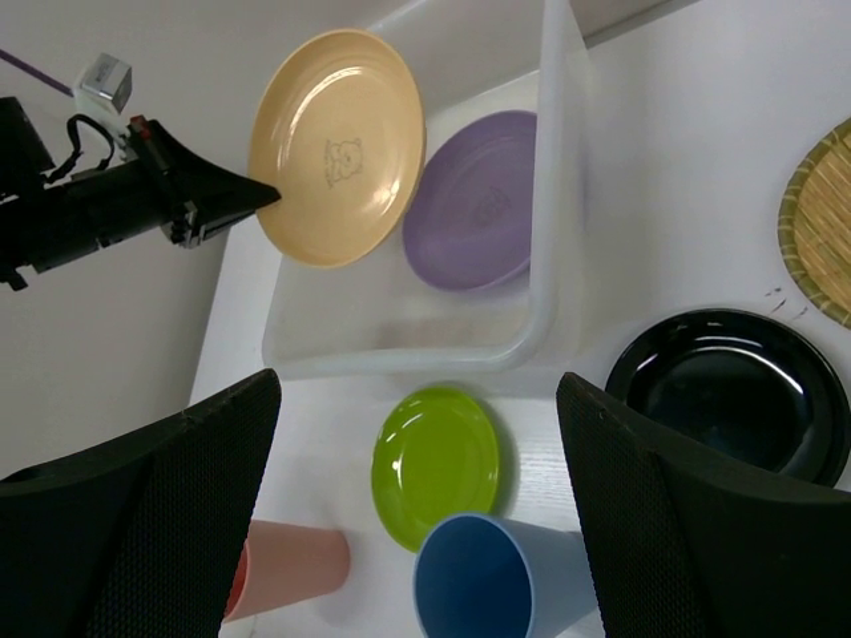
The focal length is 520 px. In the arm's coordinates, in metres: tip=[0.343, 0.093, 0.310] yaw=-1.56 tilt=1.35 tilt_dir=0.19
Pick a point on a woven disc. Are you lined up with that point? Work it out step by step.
Woven disc: pixel (814, 229)
Spot straight below the gripper: (699, 477)
Gap right in the picture ≈ 0.105 m
Gap up in the picture ≈ 0.150 m
Picture right, in the arm's axes = (cos(yaw), sin(yaw)) = (cos(-1.56), sin(-1.56)) = (0.011, -1.000)
Picture up, in the arm's axes = (-sin(yaw), cos(yaw)) = (1.000, 0.011)
Move = gap right * picture right + gap up * picture up = 0.105 * (0.011, -1.000) + 0.150 * (1.000, 0.011) = (0.151, -0.103) m
New position = tip + move = (0.343, 0.093) + (0.151, -0.103) = (0.494, -0.010) m
Distance to move = sqrt(0.151^2 + (-0.103)^2) = 0.183 m
Lined up (within 0.02 m)? 0.183 >= 0.02, so no
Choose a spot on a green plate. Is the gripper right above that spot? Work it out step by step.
Green plate: pixel (435, 457)
Spot straight below the gripper: (699, 477)
Gap right in the picture ≈ -0.226 m
Gap up in the picture ≈ 0.032 m
Picture right, in the arm's axes = (cos(yaw), sin(yaw)) = (cos(-1.56), sin(-1.56)) = (0.011, -1.000)
Picture up, in the arm's axes = (-sin(yaw), cos(yaw)) = (1.000, 0.011)
Move = gap right * picture right + gap up * picture up = -0.226 * (0.011, -1.000) + 0.032 * (1.000, 0.011) = (0.030, 0.226) m
New position = tip + move = (0.343, 0.093) + (0.030, 0.226) = (0.373, 0.319) m
Distance to move = sqrt(0.030^2 + 0.226^2) = 0.228 m
Lined up (within 0.02 m)? 0.228 >= 0.02, so no
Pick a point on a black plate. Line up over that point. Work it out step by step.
Black plate: pixel (734, 379)
Spot straight below the gripper: (699, 477)
Gap right in the picture ≈ 0.037 m
Gap up in the picture ≈ 0.061 m
Picture right, in the arm's axes = (cos(yaw), sin(yaw)) = (cos(-1.56), sin(-1.56)) = (0.011, -1.000)
Picture up, in the arm's axes = (-sin(yaw), cos(yaw)) = (1.000, 0.011)
Move = gap right * picture right + gap up * picture up = 0.037 * (0.011, -1.000) + 0.061 * (1.000, 0.011) = (0.061, -0.036) m
New position = tip + move = (0.343, 0.093) + (0.061, -0.036) = (0.404, 0.057) m
Distance to move = sqrt(0.061^2 + (-0.036)^2) = 0.071 m
Lined up before moving (within 0.02 m)? 0.071 >= 0.02, so no
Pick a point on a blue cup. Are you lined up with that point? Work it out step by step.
Blue cup: pixel (492, 577)
Spot straight below the gripper: (699, 477)
Gap right in the picture ≈ -0.132 m
Gap up in the picture ≈ -0.065 m
Picture right, in the arm's axes = (cos(yaw), sin(yaw)) = (cos(-1.56), sin(-1.56)) = (0.011, -1.000)
Picture up, in the arm's axes = (-sin(yaw), cos(yaw)) = (1.000, 0.011)
Move = gap right * picture right + gap up * picture up = -0.132 * (0.011, -1.000) + (-0.065) * (1.000, 0.011) = (-0.066, 0.131) m
New position = tip + move = (0.343, 0.093) + (-0.066, 0.131) = (0.277, 0.224) m
Distance to move = sqrt((-0.066)^2 + 0.131^2) = 0.147 m
Lined up (within 0.02 m)? 0.147 >= 0.02, so no
